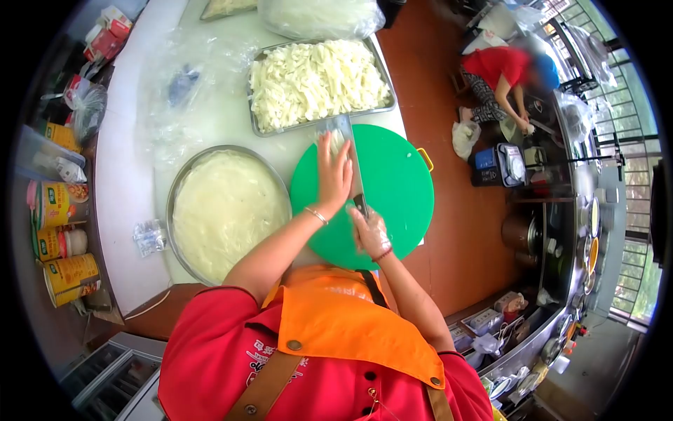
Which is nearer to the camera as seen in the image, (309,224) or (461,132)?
(309,224)

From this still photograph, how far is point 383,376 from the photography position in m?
0.183

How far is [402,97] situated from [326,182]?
143.2 cm

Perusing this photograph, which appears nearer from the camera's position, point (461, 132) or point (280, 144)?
point (280, 144)

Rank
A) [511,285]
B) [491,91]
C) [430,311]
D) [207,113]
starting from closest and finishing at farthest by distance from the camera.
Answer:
[430,311] → [207,113] → [491,91] → [511,285]

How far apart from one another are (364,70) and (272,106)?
0.305m

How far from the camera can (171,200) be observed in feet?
1.715

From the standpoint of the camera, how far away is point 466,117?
1.358 metres

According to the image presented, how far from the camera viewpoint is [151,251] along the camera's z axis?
0.469 m

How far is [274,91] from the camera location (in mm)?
513

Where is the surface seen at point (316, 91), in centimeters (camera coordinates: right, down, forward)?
(-6.2, -34.0, 53.6)

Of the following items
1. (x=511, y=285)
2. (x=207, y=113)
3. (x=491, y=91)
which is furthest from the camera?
(x=511, y=285)

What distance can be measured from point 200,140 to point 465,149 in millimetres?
1636

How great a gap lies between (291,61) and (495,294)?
1.968m

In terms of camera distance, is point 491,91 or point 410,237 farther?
point 491,91

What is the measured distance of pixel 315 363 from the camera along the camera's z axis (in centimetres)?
18.0

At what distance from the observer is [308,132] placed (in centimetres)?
57.6

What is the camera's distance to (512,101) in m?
1.117

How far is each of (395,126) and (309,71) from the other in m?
0.311

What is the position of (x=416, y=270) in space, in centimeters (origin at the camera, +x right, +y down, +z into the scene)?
(60.6, 45.5, 157.3)

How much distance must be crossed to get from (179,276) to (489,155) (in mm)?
1876

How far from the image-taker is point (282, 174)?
22.39 inches

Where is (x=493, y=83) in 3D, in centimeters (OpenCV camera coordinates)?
(101.2, -84.4, 94.4)
